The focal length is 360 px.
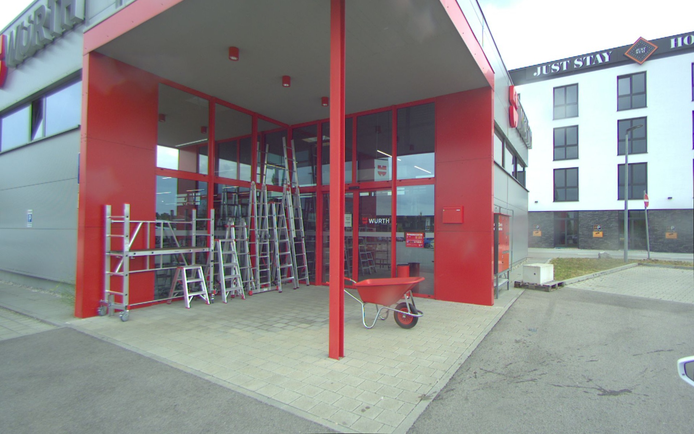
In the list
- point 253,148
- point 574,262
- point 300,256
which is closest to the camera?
point 253,148

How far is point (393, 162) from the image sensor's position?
7804 millimetres

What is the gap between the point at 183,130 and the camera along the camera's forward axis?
10298mm

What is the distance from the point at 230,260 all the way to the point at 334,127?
4.20 meters

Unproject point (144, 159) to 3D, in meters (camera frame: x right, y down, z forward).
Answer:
(-3.62, -1.02, 6.28)

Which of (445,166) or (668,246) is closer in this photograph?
(445,166)

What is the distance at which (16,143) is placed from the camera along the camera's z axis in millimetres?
8878

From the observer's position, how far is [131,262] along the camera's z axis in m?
6.10

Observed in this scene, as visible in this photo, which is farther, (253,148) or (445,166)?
(253,148)

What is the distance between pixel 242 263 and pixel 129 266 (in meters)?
2.34

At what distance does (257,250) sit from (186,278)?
2076 mm

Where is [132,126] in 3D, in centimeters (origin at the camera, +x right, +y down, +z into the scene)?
(-373, -153, 610)

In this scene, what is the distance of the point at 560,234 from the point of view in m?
28.4

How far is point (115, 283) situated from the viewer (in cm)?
585

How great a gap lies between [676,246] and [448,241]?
2694 centimetres

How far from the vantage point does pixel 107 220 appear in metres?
5.78

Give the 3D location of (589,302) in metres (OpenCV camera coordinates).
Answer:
(4.68, 1.54, 6.94)

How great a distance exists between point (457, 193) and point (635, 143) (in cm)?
2740

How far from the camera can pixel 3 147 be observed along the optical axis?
9283 mm

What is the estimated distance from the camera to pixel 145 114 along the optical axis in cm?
629

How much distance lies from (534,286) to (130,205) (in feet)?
28.7

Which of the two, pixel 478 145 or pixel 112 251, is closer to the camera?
pixel 112 251

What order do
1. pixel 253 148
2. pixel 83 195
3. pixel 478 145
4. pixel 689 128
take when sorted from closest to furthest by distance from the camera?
pixel 83 195
pixel 478 145
pixel 253 148
pixel 689 128
